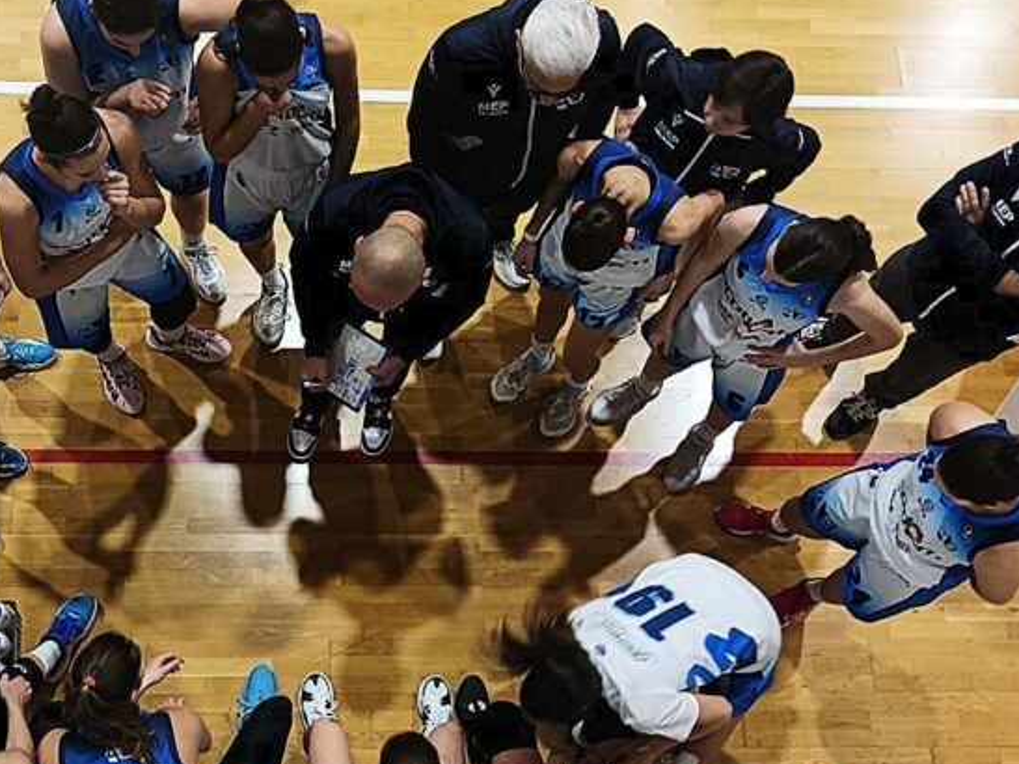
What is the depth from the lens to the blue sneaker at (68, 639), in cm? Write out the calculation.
Edge pixels: (99, 601), (48, 675)
Actual span across the line of sight ≈ 37.0 cm
Span in pixels = √((99 − 48)² + (675 − 601)²) = 90 px
Focal length ≈ 1180 px
Depth = focal length × actual span / span in pixels = 1180 × 37.0 / 90 = 485.1 cm
